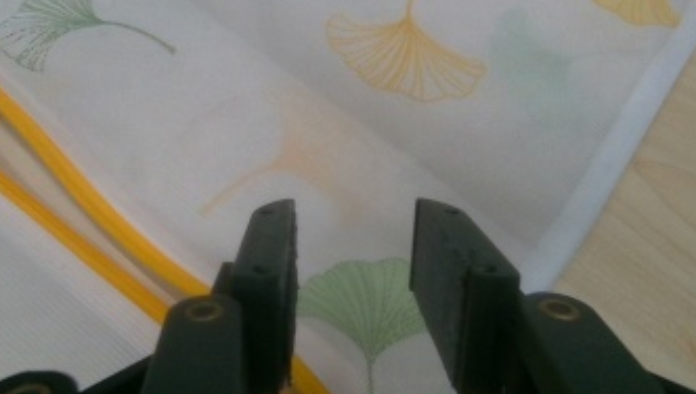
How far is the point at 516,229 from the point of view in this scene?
0.158 metres

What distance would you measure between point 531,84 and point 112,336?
0.170 m

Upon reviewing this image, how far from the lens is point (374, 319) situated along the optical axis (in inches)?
5.68

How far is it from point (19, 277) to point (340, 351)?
0.343 feet

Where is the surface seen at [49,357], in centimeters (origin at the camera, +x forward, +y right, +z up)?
(13.0, -9.1, -4.9)

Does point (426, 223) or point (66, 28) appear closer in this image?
point (426, 223)

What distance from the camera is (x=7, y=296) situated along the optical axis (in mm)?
134

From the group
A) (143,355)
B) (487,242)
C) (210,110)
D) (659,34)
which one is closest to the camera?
(487,242)

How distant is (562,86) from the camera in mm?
177

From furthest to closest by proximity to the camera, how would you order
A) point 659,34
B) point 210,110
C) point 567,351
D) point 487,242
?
1. point 659,34
2. point 210,110
3. point 487,242
4. point 567,351

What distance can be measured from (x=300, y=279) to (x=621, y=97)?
13.7 cm

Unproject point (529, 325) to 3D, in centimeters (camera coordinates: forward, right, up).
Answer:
(6.7, 2.6, -1.9)

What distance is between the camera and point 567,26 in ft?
0.610

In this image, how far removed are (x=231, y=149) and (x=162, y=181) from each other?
0.026m

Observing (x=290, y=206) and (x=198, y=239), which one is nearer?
(x=290, y=206)

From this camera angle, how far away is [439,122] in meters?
0.168

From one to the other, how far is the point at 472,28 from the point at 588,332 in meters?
0.144

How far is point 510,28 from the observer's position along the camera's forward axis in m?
0.183

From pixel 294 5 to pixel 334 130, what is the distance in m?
0.056

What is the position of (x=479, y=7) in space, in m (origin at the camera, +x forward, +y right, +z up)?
(0.185, 0.051, 0.075)

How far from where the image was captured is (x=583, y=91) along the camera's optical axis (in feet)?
0.583

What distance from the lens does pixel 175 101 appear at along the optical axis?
0.526 feet

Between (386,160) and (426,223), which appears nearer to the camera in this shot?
(426,223)
